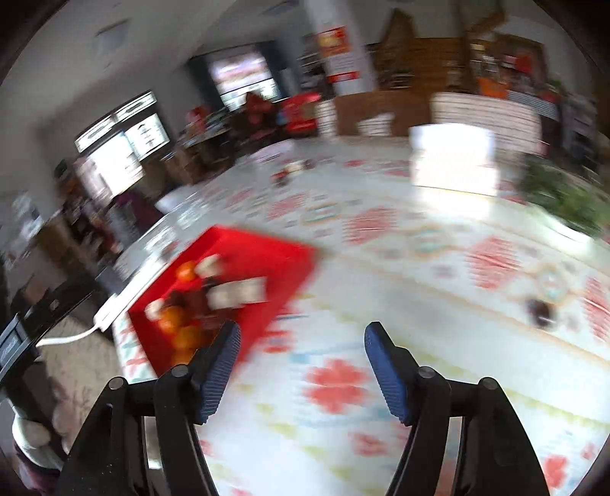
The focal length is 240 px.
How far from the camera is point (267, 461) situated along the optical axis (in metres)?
0.146

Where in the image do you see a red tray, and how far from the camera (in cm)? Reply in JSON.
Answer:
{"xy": [275, 248], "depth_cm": 32.8}

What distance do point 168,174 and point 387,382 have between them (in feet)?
17.788

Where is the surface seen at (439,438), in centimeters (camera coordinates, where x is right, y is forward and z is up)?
(3.8, 4.2, -4.8)

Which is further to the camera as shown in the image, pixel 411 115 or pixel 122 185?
pixel 122 185

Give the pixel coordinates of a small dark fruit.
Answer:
[538,309]

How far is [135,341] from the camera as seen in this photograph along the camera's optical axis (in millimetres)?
303

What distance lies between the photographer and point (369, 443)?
0.138m

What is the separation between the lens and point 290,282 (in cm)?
25.5

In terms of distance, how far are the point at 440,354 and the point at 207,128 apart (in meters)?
4.379

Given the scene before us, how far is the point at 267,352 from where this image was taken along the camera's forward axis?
23.1 cm

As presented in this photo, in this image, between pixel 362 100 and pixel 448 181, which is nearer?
pixel 448 181

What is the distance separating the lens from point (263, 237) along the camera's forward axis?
32.5 centimetres

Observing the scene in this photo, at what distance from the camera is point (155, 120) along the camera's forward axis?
12.018ft

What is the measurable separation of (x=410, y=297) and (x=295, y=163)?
475mm

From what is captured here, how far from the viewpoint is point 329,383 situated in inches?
7.39

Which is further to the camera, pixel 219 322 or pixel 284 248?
pixel 284 248

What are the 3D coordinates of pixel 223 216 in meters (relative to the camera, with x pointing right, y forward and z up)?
(-0.178, 0.512, 0.107)

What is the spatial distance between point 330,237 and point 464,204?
223mm
